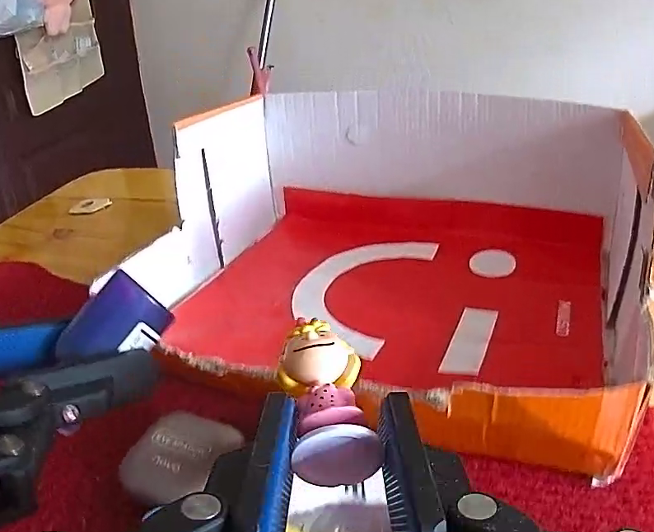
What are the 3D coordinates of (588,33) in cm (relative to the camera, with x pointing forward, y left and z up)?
(109.1, -67.2, 60.6)

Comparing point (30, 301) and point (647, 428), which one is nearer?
point (647, 428)

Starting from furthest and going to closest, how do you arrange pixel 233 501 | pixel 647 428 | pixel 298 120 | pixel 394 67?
pixel 394 67, pixel 298 120, pixel 647 428, pixel 233 501

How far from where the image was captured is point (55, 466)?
20.9 centimetres

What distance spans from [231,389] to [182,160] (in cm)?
15.8

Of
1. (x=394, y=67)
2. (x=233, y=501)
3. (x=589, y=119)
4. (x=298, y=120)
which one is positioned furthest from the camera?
(x=394, y=67)

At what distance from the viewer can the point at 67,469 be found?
20.7 cm

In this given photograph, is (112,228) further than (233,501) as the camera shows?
Yes

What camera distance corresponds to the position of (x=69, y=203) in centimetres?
56.3

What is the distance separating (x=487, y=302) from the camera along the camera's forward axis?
294mm

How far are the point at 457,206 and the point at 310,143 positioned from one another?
0.406 feet

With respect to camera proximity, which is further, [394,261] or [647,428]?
[394,261]

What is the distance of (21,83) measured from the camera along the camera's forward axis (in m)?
1.20

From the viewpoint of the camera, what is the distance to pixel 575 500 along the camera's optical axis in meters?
0.17

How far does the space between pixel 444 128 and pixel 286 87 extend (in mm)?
1317

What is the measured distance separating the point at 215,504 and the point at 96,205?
1.746 ft

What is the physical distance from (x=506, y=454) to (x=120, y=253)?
359mm

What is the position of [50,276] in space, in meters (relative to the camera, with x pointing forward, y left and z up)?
(0.383, 0.233, -0.008)

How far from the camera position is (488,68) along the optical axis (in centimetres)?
126.7

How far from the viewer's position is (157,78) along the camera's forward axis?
174.1 cm

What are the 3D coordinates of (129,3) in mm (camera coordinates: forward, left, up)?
(1611, 734, 978)

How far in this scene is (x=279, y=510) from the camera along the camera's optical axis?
81 mm

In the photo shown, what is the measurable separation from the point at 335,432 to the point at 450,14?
1.38m
